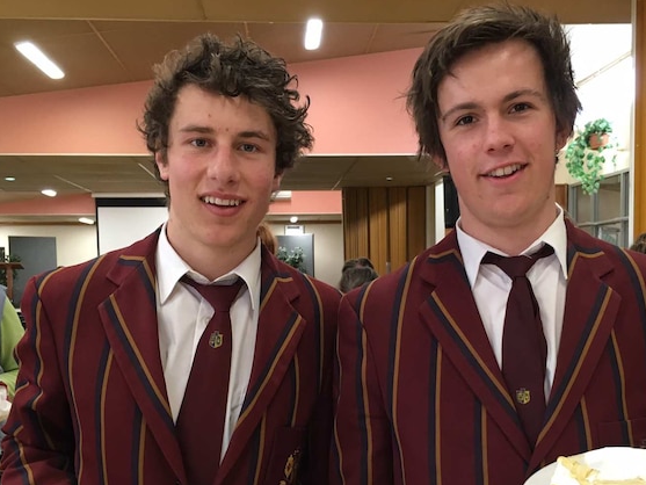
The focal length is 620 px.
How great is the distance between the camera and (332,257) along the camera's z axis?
49.4ft

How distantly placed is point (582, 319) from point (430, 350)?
0.29m

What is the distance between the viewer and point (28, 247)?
14.1 m

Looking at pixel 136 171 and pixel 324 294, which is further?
pixel 136 171

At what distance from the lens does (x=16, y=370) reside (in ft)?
9.01

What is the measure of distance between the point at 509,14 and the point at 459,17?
0.33 feet

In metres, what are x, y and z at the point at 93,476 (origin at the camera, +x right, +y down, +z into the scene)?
(-0.45, 0.46, 1.25)

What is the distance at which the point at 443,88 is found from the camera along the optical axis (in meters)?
1.26

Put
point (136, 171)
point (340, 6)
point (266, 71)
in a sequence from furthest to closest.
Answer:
point (136, 171), point (340, 6), point (266, 71)

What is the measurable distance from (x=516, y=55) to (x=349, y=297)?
60 centimetres

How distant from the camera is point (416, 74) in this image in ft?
4.45

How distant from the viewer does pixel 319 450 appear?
140 cm

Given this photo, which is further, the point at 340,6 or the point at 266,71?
the point at 340,6

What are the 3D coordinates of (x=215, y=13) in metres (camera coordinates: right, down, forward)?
(-0.62, -1.33, 3.60)

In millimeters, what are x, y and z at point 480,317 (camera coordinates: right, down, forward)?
(304, 144, 1180)

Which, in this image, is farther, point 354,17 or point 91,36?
point 91,36

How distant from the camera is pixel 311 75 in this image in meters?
6.70

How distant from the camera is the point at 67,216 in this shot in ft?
44.3

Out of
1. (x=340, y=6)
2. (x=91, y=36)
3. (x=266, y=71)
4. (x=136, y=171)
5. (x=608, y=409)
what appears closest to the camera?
(x=608, y=409)

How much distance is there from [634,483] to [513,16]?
2.88 feet

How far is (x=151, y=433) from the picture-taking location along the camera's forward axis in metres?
1.21

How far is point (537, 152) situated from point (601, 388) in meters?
0.45

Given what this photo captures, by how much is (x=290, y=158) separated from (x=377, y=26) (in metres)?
4.68
